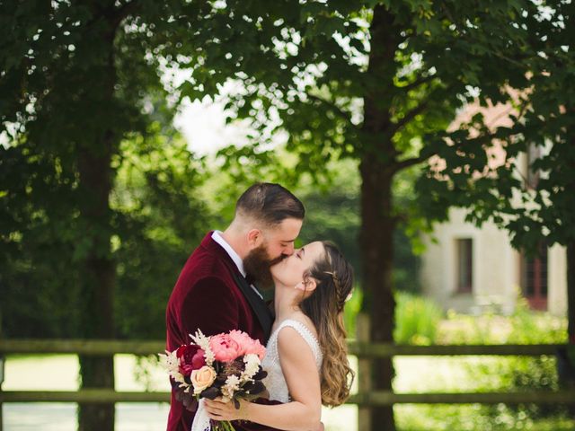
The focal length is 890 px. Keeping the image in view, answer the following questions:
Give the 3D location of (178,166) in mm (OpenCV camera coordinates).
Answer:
(-1360, -610, 11141)

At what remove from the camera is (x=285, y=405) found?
12.1ft

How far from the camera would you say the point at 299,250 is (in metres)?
3.99

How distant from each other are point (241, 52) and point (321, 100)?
9.64 feet

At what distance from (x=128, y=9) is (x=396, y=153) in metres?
3.22

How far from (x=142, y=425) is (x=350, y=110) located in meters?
5.11

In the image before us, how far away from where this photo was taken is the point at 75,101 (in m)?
7.68

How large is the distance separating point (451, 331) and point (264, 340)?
1452 centimetres

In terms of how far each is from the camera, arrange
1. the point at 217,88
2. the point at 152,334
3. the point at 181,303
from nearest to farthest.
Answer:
the point at 181,303 → the point at 217,88 → the point at 152,334

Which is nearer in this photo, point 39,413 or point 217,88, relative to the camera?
point 217,88

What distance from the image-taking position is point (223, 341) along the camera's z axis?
3.39 m

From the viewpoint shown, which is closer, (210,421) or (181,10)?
(210,421)

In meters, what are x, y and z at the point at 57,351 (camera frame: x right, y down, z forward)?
(-2.16, 1.27, 8.36)

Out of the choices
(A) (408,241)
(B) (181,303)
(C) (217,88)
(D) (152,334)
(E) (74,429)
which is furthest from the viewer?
(A) (408,241)

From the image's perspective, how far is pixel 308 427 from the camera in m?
3.74

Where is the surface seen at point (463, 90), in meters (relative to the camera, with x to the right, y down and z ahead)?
(1.33, -0.95, 6.79)

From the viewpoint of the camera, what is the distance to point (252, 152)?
9648 mm

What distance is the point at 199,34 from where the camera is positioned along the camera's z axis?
6.16 metres

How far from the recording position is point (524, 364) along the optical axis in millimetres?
11789

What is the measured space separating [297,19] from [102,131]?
240cm

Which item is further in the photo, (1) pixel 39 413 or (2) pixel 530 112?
(1) pixel 39 413

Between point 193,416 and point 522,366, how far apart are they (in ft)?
28.7

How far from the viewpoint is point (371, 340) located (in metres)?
9.47
